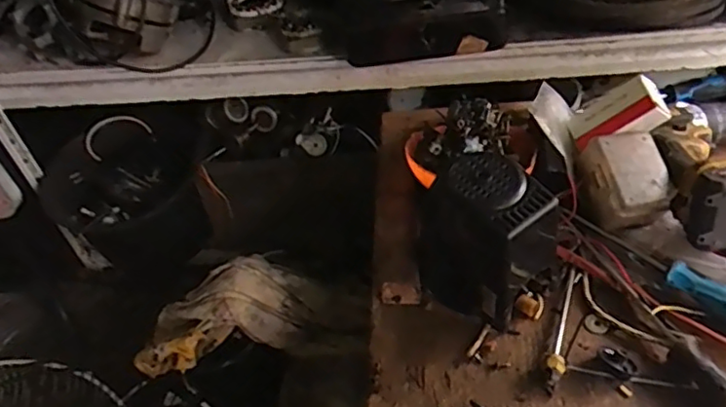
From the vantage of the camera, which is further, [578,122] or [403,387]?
[578,122]

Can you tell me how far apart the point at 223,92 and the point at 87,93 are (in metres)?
0.178

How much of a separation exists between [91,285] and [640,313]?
88.3cm

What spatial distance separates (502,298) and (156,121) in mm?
701

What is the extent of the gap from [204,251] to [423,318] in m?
0.558

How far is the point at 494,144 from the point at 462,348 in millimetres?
233

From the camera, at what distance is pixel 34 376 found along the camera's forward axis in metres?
0.936

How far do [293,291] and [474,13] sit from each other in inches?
15.46

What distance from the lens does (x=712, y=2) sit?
2.427 ft

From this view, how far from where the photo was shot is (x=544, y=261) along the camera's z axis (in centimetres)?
55.3

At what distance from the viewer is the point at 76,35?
31.36 inches

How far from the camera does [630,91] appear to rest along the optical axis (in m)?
0.630

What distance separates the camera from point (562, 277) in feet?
2.000

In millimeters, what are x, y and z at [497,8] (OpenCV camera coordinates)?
(161, -233, 729)

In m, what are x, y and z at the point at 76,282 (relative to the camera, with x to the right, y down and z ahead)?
(-0.476, 0.133, 1.053)

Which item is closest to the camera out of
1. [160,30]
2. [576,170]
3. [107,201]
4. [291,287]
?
[576,170]

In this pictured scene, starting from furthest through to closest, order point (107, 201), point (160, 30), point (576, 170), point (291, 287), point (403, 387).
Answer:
point (107, 201), point (160, 30), point (291, 287), point (576, 170), point (403, 387)

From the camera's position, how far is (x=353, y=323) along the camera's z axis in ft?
2.596

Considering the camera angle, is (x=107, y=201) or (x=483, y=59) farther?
(x=107, y=201)

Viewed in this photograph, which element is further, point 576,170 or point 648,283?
point 576,170

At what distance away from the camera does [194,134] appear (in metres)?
1.031

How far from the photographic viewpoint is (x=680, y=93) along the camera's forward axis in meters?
0.882

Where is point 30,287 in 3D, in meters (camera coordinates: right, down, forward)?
(-0.533, 0.136, 1.022)
